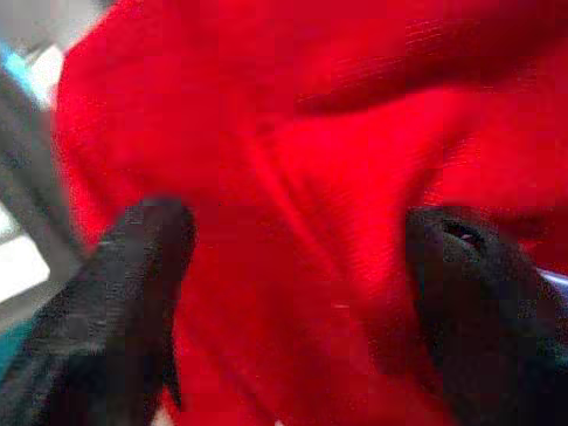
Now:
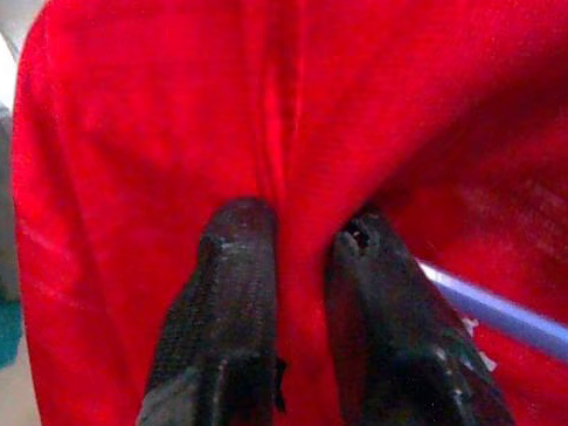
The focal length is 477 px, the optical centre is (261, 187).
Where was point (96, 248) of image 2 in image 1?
hidden
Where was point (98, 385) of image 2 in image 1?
hidden
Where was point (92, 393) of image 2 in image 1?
hidden
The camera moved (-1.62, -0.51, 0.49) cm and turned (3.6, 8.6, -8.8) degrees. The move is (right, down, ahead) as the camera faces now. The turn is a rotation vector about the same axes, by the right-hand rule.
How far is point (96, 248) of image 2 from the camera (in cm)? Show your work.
In image 1: hidden, so can't triangulate
Depth ~ 11.9 cm
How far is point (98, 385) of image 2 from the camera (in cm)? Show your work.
In image 1: hidden, so can't triangulate
Depth ~ 12.9 cm
